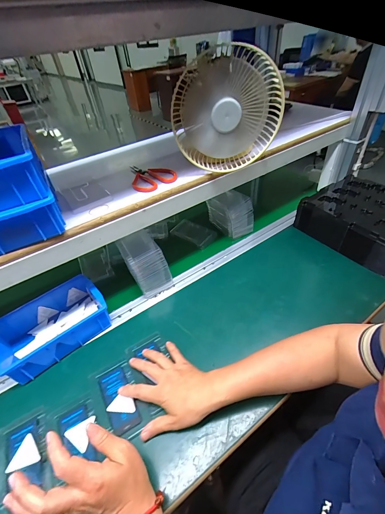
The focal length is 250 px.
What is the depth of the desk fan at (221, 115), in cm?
46.6
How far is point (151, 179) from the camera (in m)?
0.510
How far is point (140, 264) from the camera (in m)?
0.533
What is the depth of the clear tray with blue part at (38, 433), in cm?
36.8
